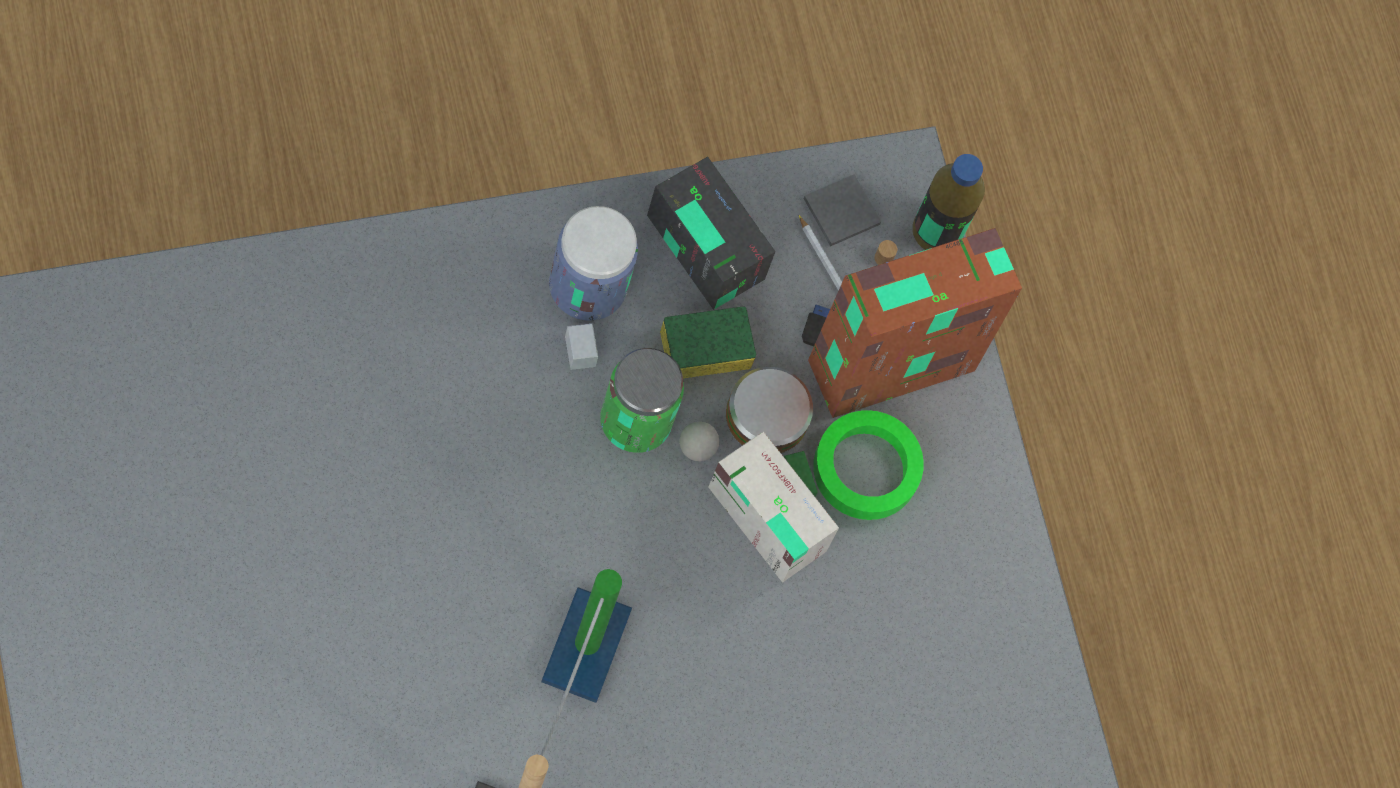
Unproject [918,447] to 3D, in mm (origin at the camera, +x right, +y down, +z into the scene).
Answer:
(221, 54, 3438)

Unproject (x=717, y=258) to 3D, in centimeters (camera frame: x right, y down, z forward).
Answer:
(1.8, -13.6, 342.7)

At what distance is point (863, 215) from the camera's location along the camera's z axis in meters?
3.54

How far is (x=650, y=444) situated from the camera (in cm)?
339.9

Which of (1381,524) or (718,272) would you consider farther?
(1381,524)

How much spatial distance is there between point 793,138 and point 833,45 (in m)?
0.15

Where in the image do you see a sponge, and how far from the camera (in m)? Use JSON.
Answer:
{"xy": [709, 341], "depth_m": 3.435}

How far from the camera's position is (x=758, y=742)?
10.930 ft

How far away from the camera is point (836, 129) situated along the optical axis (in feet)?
14.35

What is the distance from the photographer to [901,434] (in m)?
3.44

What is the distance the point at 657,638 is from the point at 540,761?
0.40m

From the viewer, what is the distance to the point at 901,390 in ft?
11.37

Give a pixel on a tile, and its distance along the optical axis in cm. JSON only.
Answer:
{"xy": [842, 210], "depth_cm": 353.9}

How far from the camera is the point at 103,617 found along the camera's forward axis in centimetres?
329.0

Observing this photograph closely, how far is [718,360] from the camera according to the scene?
3.43 metres

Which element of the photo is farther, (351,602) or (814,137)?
(814,137)

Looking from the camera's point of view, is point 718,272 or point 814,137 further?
point 814,137

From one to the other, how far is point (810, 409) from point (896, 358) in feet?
0.40

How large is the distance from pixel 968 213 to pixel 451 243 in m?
0.53
